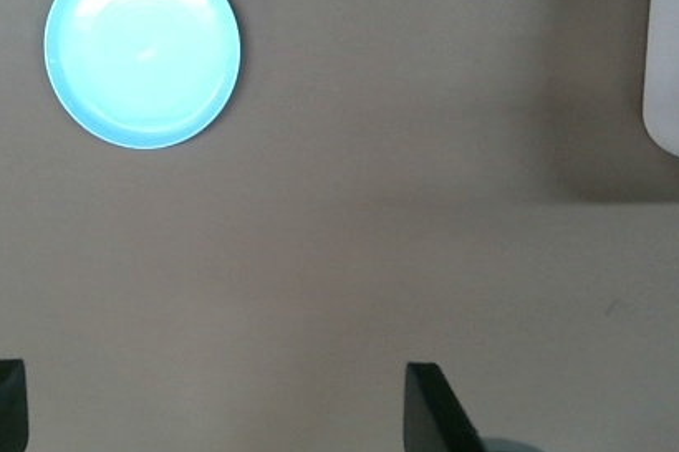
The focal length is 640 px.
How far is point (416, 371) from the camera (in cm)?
14.3
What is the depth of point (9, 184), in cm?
64.8
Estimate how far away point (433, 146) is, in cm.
61.5
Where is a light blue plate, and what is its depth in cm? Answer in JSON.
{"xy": [141, 33], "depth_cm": 60.5}
